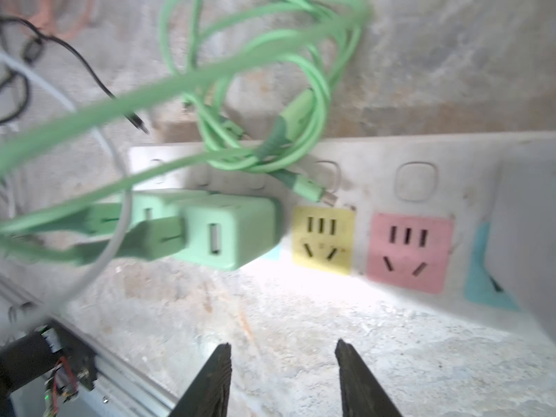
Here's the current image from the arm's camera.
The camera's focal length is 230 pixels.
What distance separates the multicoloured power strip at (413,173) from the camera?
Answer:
0.104 m, roughly.
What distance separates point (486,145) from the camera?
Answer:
0.091 m, roughly.
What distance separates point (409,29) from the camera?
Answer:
0.123 m, roughly.
